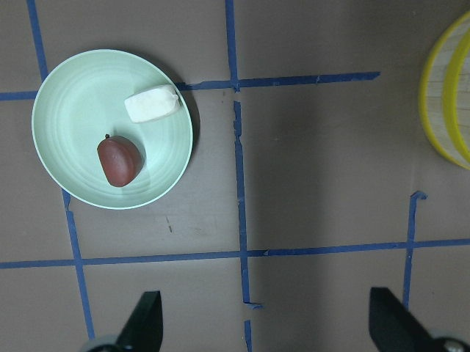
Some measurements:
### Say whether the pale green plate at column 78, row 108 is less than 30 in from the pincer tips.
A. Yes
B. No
A

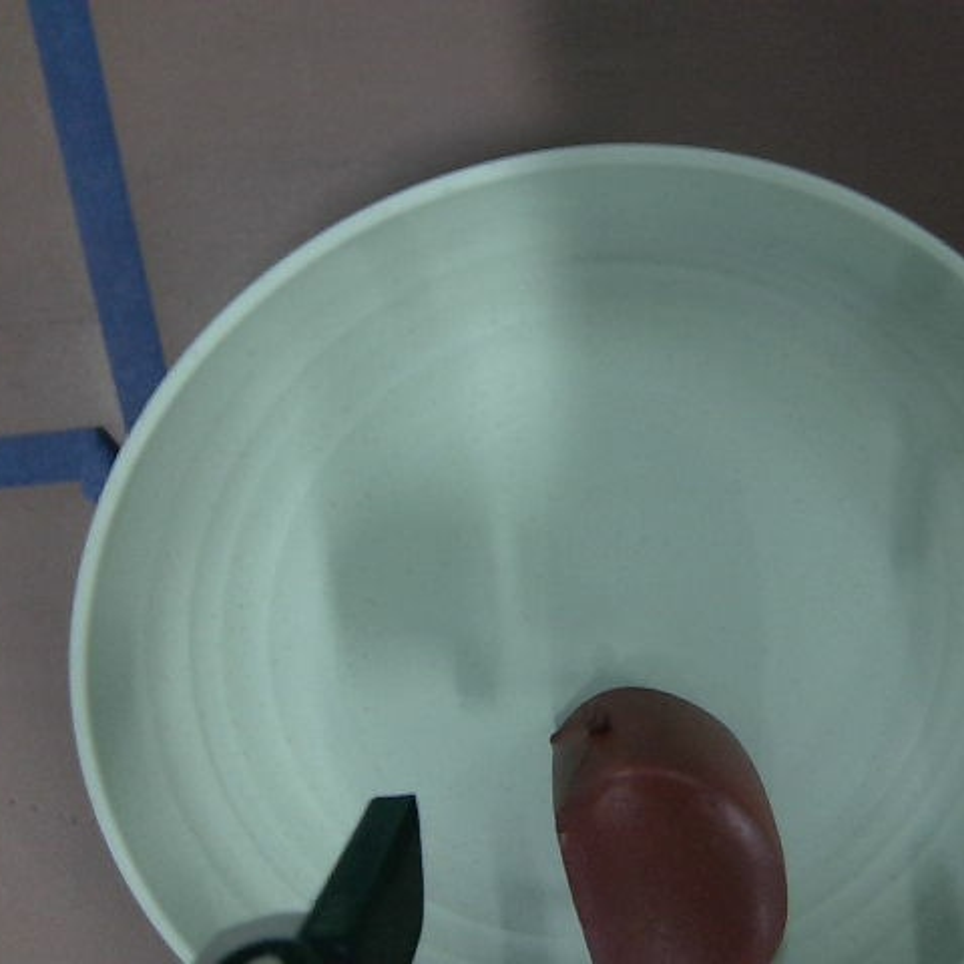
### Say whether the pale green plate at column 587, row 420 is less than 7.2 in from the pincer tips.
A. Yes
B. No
A

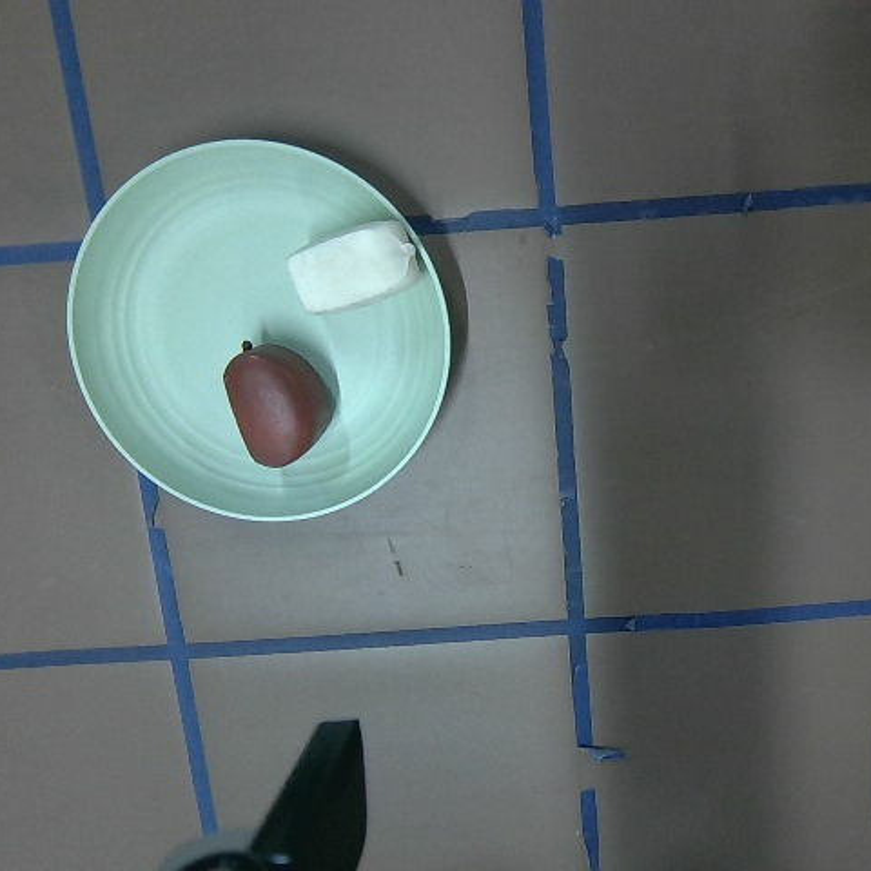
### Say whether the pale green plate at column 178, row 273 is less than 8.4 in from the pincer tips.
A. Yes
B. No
B

